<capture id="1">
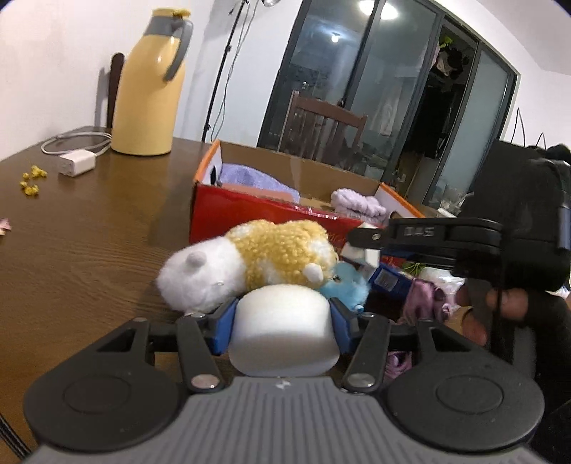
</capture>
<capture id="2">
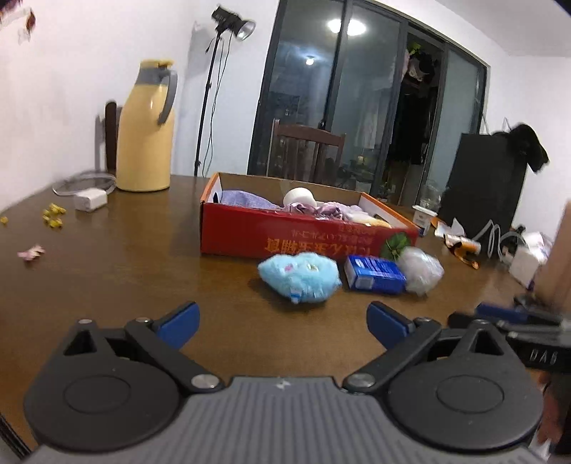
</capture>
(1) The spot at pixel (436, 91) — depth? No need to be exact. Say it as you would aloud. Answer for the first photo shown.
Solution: two hundred ten centimetres
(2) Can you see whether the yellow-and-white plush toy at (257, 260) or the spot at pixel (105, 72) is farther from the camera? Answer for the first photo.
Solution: the spot at pixel (105, 72)
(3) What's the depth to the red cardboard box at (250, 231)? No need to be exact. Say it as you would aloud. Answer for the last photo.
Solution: thirty-three centimetres
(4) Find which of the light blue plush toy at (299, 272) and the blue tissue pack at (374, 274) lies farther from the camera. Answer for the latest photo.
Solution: the blue tissue pack
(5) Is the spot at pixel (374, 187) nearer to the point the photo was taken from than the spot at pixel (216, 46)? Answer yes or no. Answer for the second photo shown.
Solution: no
